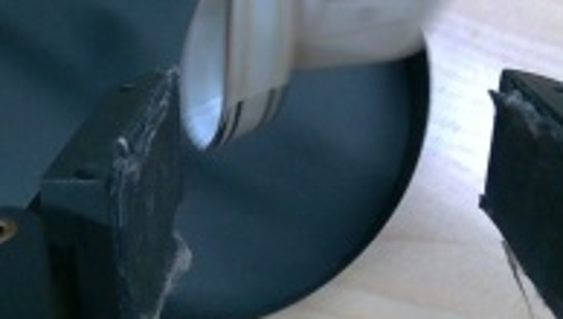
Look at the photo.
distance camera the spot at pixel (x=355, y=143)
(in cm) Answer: 22.0 cm
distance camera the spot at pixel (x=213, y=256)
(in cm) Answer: 21.3 cm
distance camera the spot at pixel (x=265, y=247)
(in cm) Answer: 21.3 cm
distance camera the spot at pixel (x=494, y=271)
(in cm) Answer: 21.4 cm
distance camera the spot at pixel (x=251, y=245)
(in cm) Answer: 21.4 cm
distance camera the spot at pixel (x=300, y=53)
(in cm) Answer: 14.8 cm
